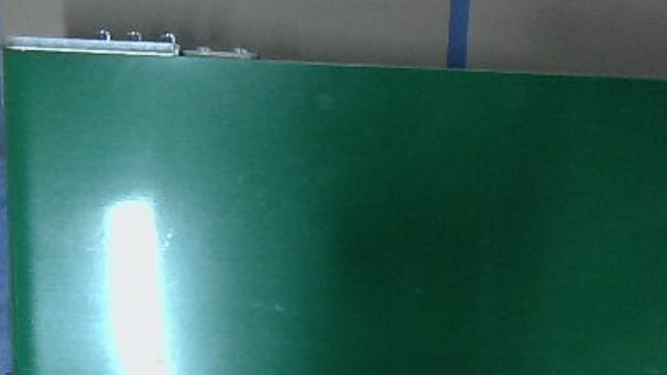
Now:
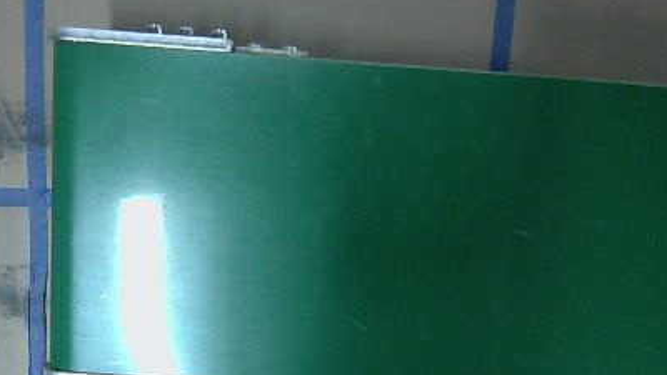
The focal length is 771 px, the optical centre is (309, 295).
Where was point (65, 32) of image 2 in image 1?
[12, 41]
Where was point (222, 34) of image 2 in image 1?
[170, 38]
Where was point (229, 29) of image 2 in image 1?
[177, 33]
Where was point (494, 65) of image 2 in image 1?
[451, 62]
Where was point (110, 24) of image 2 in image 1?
[64, 31]
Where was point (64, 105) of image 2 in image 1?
[15, 115]
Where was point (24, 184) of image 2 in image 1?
out of view
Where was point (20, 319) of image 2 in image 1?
out of view
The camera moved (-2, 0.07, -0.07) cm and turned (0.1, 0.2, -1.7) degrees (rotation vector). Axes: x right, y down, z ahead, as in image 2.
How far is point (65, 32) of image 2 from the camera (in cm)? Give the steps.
Same point in image 1: (12, 41)
Lens distortion: small
Corrected for the turn = (12, 41) rotated by (-0.1, -0.2, 1.7) degrees = (17, 33)
Disparity in x = 17 - 65 = -48 px
Pixels from centre = 17 - 309 = -292 px
Depth = (focal length * move right - pixels from centre * move ahead) / disparity = (771 * (-2) - (-292) * (-0.07)) / (-48) = (-1542 - 20.44) / (-48) = -1562.44 / (-48) = 32.6 cm
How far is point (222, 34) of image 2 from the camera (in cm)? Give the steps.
Same point in image 1: (170, 38)
Lens distortion: small
Corrected for the turn = (170, 38) rotated by (-0.1, -0.2, 1.7) degrees = (175, 35)
Disparity in x = 175 - 222 = -47 px
Pixels from centre = 175 - 309 = -134 px
Depth = (focal length * move right - pixels from centre * move ahead) / disparity = (771 * (-2) - (-134) * (-0.07)) / (-47) = (-1542 - 9.38) / (-47) = -1551.38 / (-47) = 33.0 cm
